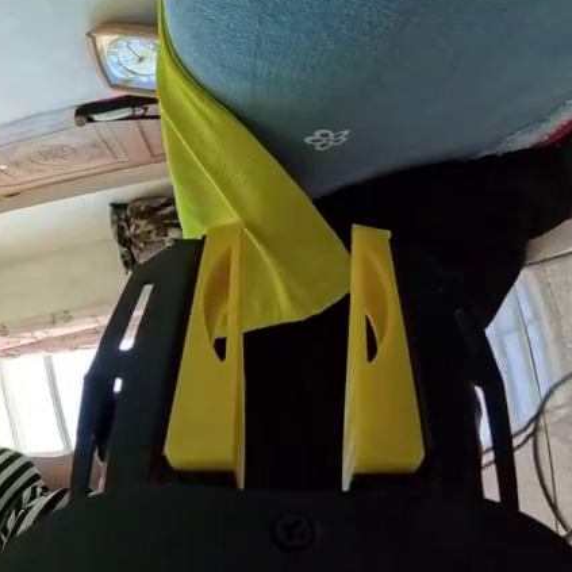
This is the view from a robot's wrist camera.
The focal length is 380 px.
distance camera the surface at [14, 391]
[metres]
About 3.218 metres.
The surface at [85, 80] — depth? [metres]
Maybe 1.299 metres.
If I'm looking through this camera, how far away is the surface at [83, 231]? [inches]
It's about 120.5 inches away.
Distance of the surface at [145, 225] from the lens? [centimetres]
The camera is 252.1 centimetres from the surface at [145, 225].
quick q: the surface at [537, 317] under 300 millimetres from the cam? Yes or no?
No
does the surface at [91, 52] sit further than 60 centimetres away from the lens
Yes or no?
Yes
